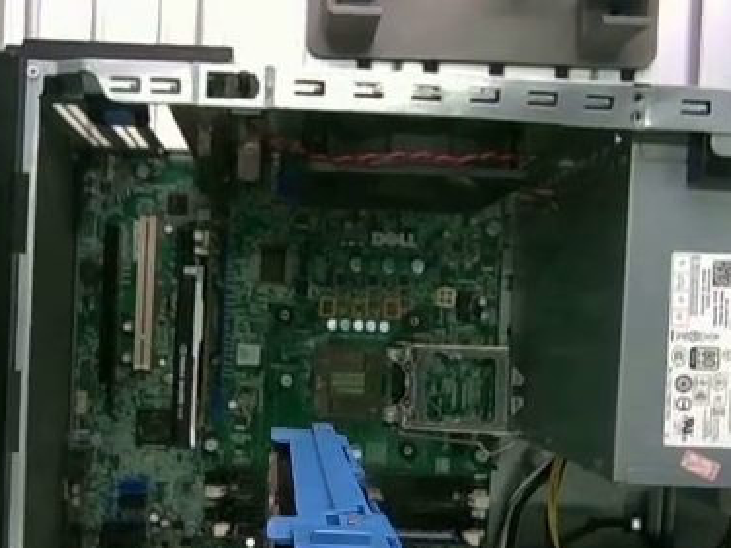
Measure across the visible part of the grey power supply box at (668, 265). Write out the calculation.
Real span ≈ 13.6 cm
Edge pixels: (661, 485), (673, 144)
Span in the image = √((673 − 661)² + (485 − 144)²) = 341 px
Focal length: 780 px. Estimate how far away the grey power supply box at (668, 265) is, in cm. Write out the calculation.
Distance from the camera = focal length × real span ÷ span in the image = 780 × 13.6 ÷ 341 = 31.1 cm
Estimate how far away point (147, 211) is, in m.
0.442
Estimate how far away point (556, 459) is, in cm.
43.3
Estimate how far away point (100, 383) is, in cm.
44.4
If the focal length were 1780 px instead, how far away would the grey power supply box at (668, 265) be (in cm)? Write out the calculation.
Distance from the camera = focal length × real span ÷ span in the image = 1780 × 13.6 ÷ 341 = 71.0 cm
